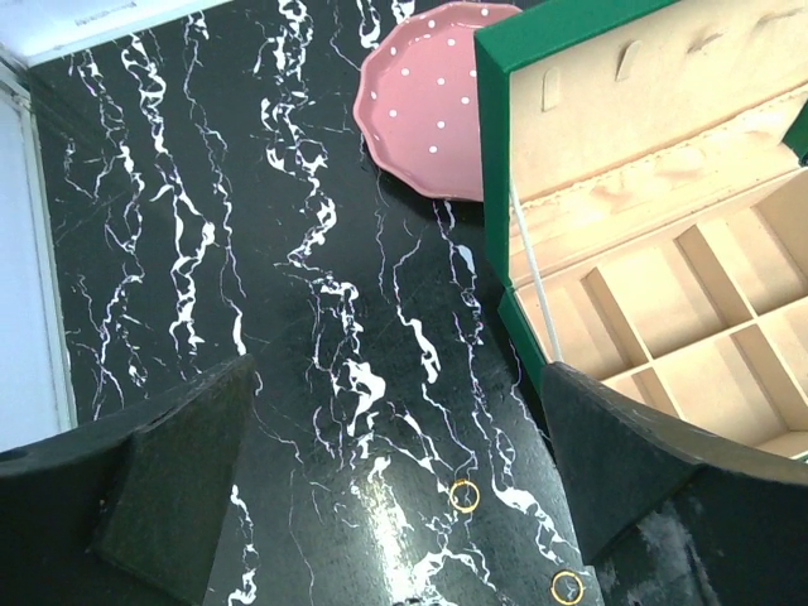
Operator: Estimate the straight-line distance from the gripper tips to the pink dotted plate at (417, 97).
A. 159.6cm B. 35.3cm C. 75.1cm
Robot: B.
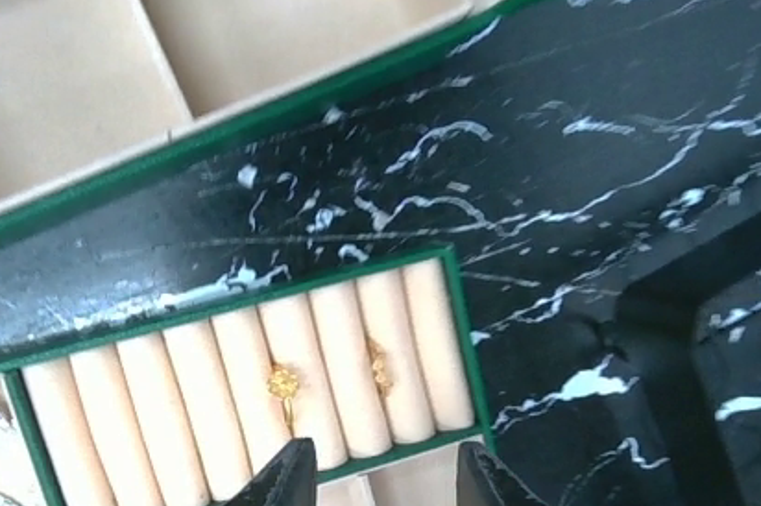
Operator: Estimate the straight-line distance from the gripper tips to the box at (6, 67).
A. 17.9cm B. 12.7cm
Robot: A.
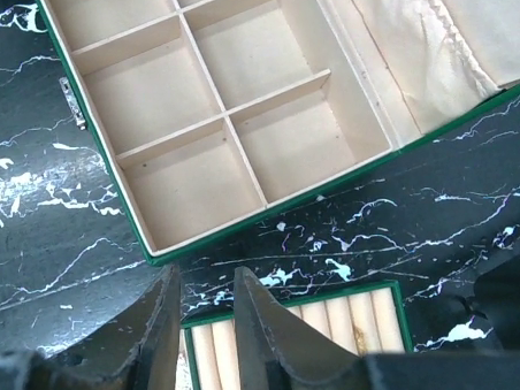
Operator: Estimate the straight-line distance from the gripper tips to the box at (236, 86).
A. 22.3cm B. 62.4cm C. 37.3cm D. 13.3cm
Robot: A.
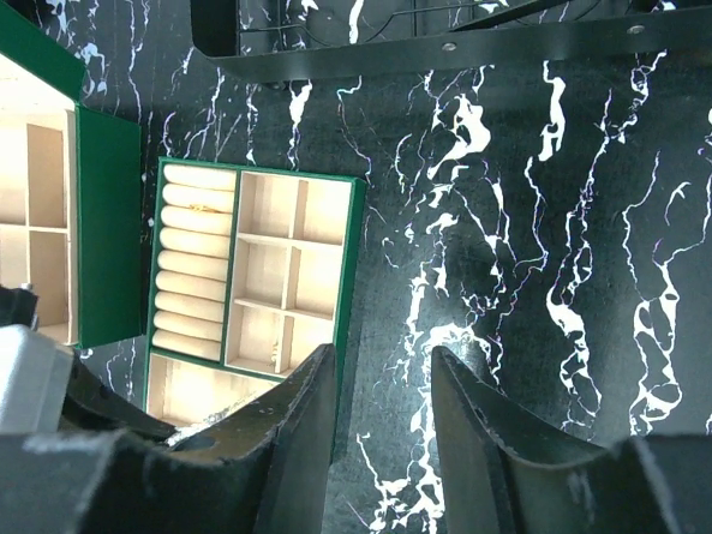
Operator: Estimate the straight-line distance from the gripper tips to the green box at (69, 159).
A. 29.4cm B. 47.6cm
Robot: A.
